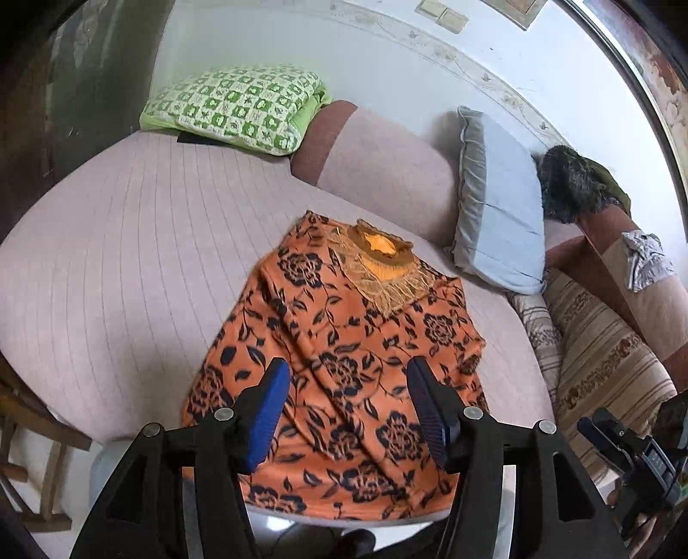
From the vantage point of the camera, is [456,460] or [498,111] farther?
[498,111]

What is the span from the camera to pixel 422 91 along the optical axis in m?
0.782

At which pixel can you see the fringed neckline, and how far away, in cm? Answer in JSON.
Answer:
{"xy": [383, 258], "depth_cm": 51.3}

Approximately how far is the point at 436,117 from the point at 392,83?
22.0 cm

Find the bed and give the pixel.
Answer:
[108, 267]

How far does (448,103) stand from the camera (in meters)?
0.797

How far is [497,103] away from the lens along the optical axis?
2.428 feet

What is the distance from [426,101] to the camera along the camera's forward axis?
809 millimetres

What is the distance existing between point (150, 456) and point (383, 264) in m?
0.479

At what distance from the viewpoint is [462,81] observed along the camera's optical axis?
2.345 feet

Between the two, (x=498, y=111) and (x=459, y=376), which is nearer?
(x=459, y=376)

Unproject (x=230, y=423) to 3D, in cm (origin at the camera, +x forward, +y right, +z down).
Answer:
(7.1, -3.5, 4.1)

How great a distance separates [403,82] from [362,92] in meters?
0.168

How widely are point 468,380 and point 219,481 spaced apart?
1.507 ft

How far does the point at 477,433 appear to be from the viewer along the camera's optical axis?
0.064 metres

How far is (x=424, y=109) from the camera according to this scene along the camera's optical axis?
0.834 m

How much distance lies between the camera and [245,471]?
0.202 ft

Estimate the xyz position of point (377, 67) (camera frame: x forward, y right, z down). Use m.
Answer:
(0.736, 0.132, -0.857)
